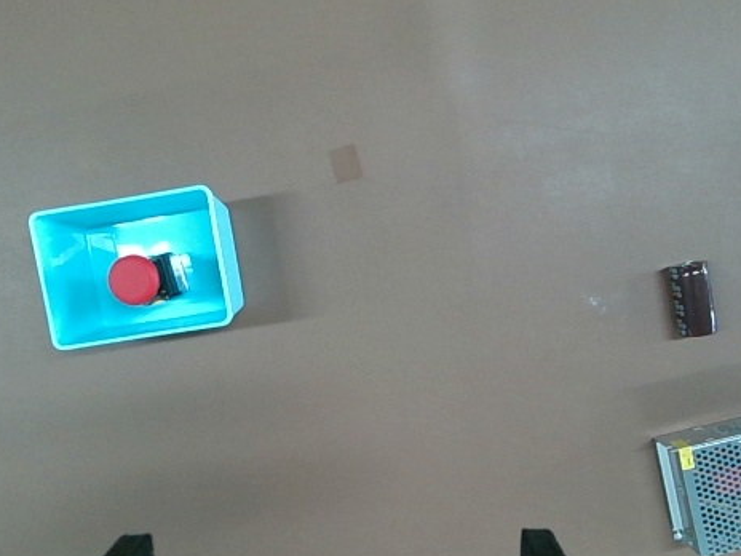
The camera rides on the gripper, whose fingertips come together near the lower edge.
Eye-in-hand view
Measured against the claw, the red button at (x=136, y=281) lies left.
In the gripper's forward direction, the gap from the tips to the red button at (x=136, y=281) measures 306 millimeters.
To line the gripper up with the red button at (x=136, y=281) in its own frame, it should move 174 millimeters left and 58 millimeters up.
